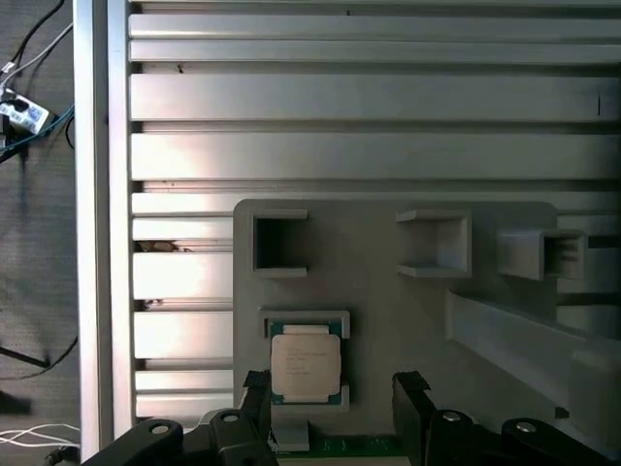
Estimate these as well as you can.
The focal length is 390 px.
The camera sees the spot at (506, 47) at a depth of 26.0 cm.
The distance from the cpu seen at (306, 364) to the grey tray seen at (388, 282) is 7.5 cm.
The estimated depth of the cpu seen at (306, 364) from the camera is 23.8 cm.
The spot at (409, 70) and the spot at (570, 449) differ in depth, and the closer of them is the spot at (570, 449).
